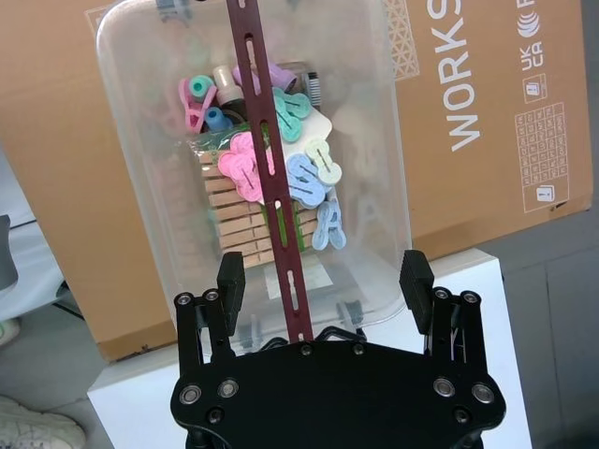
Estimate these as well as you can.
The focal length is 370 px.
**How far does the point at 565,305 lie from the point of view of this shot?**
~106.0 centimetres.

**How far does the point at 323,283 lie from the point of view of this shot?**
~34.9 centimetres.

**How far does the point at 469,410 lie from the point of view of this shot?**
~10.2 centimetres.

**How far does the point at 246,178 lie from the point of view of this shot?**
~35.4 centimetres.

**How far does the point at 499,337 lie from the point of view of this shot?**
~45.0 centimetres.

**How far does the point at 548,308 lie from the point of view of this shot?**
~105.8 centimetres.

